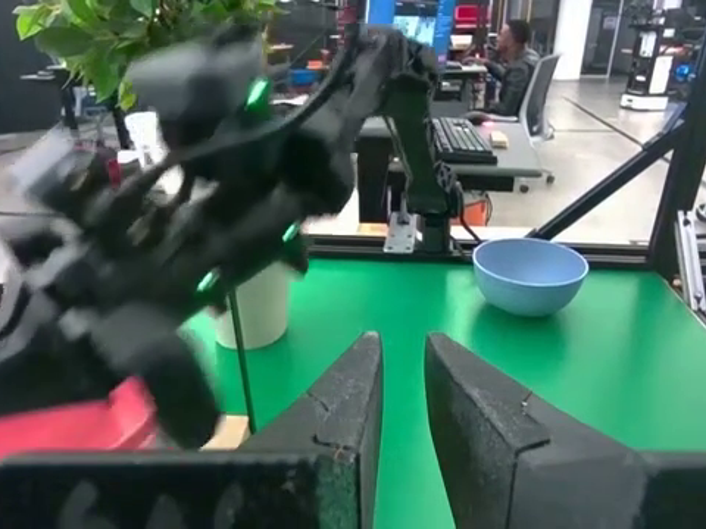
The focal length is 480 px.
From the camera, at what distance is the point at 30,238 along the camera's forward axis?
245 millimetres

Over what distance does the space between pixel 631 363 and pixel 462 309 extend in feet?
0.716

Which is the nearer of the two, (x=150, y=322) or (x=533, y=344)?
(x=150, y=322)

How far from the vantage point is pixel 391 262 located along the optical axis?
816 millimetres

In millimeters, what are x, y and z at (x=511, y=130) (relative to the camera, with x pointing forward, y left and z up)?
(1517, -505, 430)

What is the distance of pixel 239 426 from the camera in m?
0.415

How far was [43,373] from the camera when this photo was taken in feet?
0.723

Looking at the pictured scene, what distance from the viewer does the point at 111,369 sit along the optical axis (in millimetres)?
224

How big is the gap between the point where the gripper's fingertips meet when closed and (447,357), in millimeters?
21

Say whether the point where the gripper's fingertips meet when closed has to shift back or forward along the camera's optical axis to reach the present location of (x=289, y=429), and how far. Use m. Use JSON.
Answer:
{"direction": "back", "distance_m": 0.046}

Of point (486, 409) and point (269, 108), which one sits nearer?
point (486, 409)

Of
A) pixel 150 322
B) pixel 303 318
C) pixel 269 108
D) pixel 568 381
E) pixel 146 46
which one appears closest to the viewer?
pixel 150 322

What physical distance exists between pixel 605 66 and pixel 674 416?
579.9 cm

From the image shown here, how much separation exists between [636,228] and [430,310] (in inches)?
103.78

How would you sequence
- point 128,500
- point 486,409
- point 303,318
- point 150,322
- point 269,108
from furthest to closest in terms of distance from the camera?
1. point 303,318
2. point 269,108
3. point 150,322
4. point 486,409
5. point 128,500

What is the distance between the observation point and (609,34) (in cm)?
506.7

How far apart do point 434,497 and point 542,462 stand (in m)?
0.390

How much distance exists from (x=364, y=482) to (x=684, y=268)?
803 mm

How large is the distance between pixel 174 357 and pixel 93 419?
231mm

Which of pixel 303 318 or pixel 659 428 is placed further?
pixel 303 318

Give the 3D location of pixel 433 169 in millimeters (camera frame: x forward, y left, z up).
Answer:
(680, -114, 135)

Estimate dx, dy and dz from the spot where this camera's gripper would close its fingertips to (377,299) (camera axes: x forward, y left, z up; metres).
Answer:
(0.597, -0.024, -0.031)

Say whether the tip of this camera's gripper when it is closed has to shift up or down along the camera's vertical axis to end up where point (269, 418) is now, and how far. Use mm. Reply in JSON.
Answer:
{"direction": "down", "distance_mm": 138}

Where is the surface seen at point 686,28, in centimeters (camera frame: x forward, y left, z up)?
(477.3, -339.0, 240.3)

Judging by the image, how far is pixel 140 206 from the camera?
0.224 meters

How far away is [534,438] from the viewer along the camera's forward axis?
0.196 feet

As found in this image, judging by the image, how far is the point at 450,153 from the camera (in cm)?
117.1
